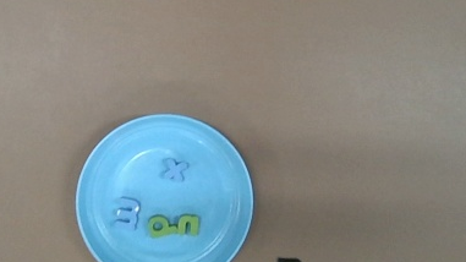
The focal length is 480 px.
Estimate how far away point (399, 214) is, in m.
0.569
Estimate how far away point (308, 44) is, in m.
0.565
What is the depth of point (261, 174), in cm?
56.4
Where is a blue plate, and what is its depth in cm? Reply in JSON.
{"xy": [165, 195], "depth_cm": 55.6}
